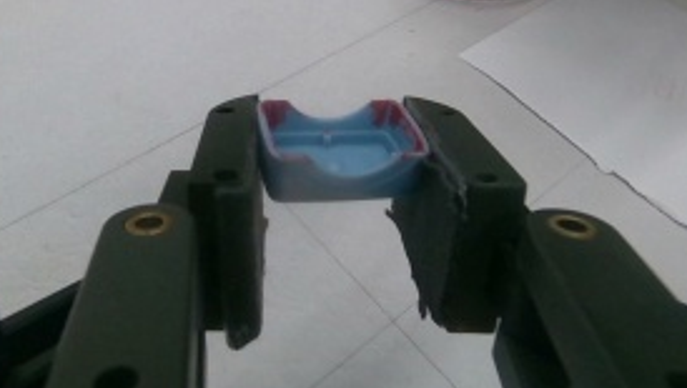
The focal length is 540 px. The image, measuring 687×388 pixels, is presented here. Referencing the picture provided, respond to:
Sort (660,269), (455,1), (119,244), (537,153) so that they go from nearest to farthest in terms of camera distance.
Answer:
(119,244), (660,269), (537,153), (455,1)

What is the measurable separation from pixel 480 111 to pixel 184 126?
10.4 centimetres

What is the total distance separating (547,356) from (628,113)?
6.21 inches

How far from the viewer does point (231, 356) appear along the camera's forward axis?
5.38 inches

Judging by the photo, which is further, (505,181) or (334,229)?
(334,229)

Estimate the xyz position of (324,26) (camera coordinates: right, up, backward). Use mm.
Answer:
(-8, 67, -217)

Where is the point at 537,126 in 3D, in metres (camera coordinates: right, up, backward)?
(0.068, 0.024, -0.199)

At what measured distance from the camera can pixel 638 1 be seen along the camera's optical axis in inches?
9.91

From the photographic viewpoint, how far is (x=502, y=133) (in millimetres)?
195

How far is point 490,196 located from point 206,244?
0.045 meters

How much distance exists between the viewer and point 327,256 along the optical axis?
15.7 centimetres

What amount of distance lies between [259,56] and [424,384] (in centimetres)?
12.9

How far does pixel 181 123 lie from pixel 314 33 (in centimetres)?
6.8

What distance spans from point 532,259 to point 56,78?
17.2 cm

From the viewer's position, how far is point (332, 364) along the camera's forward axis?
139 millimetres

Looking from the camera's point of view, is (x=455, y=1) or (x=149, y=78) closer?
(x=149, y=78)

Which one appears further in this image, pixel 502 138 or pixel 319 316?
pixel 502 138

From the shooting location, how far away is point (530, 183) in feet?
0.609

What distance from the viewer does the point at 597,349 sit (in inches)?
2.43

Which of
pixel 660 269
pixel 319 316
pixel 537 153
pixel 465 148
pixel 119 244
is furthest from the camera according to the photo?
pixel 537 153

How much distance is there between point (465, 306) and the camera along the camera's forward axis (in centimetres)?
9.3

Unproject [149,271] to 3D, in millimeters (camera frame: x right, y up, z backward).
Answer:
(-25, -10, -67)

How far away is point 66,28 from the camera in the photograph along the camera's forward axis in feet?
0.648
